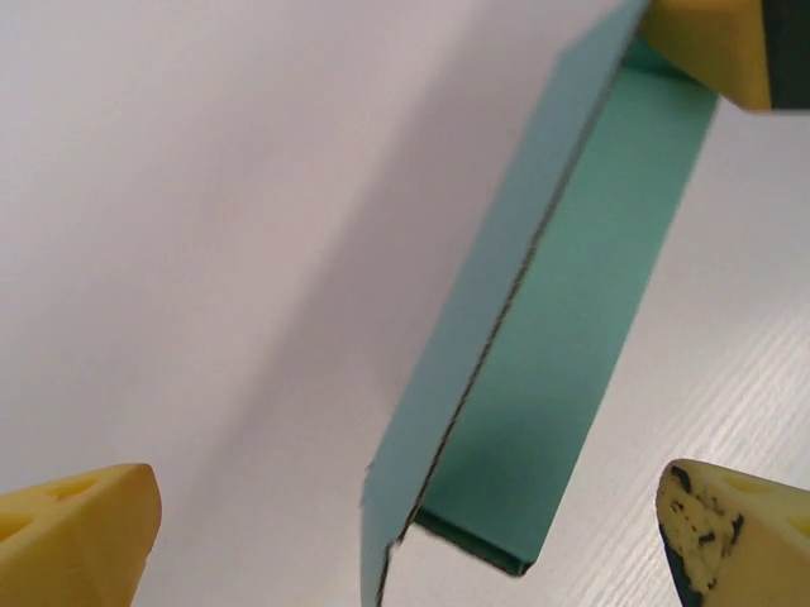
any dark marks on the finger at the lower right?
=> Yes, dark marks are visible.
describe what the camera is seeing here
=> An open teal cardboard box or tray is tilted over a pale surface, with gripper fingers at the lower left and right edges and another blocky object at the top right.
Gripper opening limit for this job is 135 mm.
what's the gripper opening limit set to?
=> 135 mm
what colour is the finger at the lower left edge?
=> The finger at the lower left is yellow.
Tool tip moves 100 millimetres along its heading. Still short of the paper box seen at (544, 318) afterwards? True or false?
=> False.
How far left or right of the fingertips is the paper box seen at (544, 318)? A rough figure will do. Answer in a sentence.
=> Measured left/right from the fingertips, the paper box seen at (544, 318) sits 40 millimetres to the right.
